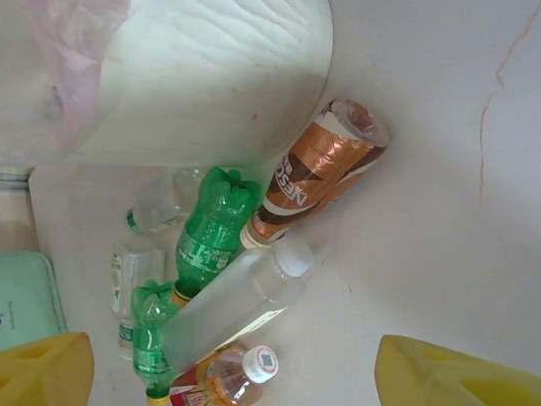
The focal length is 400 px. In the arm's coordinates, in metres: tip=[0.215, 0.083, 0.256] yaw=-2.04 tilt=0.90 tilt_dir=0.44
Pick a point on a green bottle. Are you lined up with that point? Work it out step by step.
Green bottle: pixel (227, 200)
Going straight down, the gripper lands at: (489, 271)
Gap right in the image ≈ -0.205 m
Gap up in the image ≈ 0.054 m
Image right, in the arm's axes = (cos(yaw), sin(yaw)) = (cos(-2.04), sin(-2.04)) = (-0.452, -0.892)
Image up, in the arm's axes = (-sin(yaw), cos(yaw)) = (0.892, -0.452)
Move = gap right × image right + gap up × image up = -0.205 × (-0.452, -0.892) + 0.054 × (0.892, -0.452) = (0.141, 0.158) m
New position = tip + move = (0.215, 0.083) + (0.141, 0.158) = (0.356, 0.241) m
Length of the move = √(0.141² + 0.158²) = 0.212 m
Lined up (within 0.02 m)? 0.212 ≥ 0.02, so no
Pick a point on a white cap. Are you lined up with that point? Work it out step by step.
White cap: pixel (258, 360)
Going straight down, the gripper lands at: (489, 271)
Gap right in the image ≈ -0.177 m
Gap up in the image ≈ -0.093 m
Image right, in the arm's axes = (cos(yaw), sin(yaw)) = (cos(-2.04), sin(-2.04)) = (-0.452, -0.892)
Image up, in the arm's axes = (-sin(yaw), cos(yaw)) = (0.892, -0.452)
Move = gap right × image right + gap up × image up = -0.177 × (-0.452, -0.892) + (-0.093) × (0.892, -0.452) = (-0.003, 0.200) m
New position = tip + move = (0.215, 0.083) + (-0.003, 0.200) = (0.212, 0.283) m
Length of the move = √((-0.003)² + 0.200²) = 0.200 m
Lined up (within 0.02 m)? 0.200 ≥ 0.02, so no
